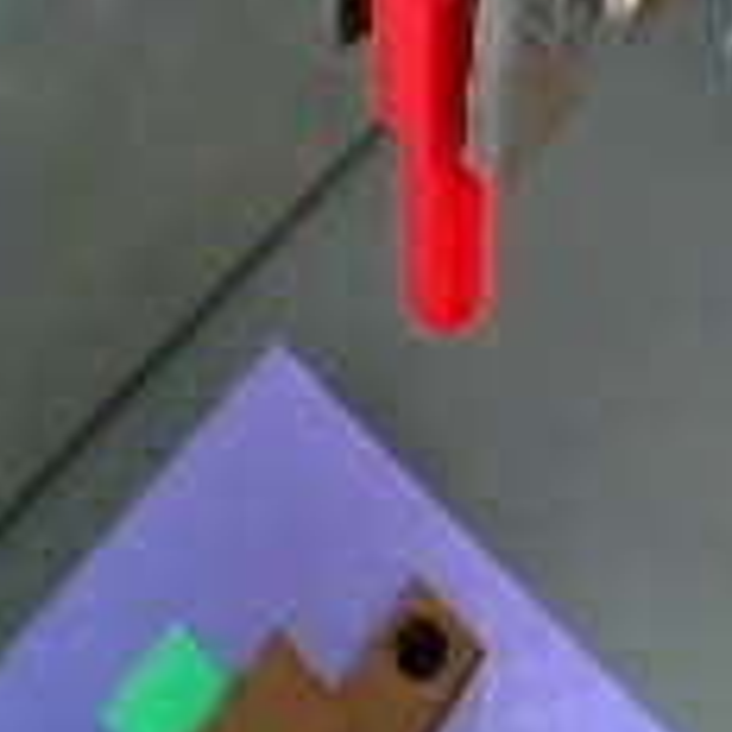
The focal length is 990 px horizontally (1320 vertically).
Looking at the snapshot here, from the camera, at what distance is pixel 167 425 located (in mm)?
471

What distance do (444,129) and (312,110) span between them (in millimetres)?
381

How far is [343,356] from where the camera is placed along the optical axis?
19.07 inches

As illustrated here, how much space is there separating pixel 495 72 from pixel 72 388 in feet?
1.213

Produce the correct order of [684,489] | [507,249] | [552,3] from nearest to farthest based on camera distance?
[552,3] < [684,489] < [507,249]

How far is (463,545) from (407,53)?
25.5 cm

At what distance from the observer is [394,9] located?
13.6cm

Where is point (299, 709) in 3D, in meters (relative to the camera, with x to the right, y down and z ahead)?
(-0.018, 0.068, 0.271)

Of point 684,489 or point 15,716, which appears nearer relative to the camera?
point 15,716

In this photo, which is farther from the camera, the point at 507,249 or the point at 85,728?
the point at 507,249

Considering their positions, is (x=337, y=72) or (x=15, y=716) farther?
(x=337, y=72)

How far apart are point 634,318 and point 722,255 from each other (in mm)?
57

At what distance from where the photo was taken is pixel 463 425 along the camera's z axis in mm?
464

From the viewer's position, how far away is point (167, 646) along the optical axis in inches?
12.11

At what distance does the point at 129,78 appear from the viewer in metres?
0.469

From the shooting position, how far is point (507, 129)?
5.22 inches

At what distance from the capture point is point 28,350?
0.450 m

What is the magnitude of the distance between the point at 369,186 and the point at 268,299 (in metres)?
0.076

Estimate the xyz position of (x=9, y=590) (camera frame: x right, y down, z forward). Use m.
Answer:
(-0.155, 0.072, 0.438)

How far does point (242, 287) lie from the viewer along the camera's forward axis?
19.88 inches

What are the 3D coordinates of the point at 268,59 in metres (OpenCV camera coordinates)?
(-0.051, -0.119, 0.505)

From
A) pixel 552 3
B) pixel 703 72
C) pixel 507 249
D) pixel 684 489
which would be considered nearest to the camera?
pixel 552 3

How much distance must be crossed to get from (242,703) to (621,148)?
35.1 cm
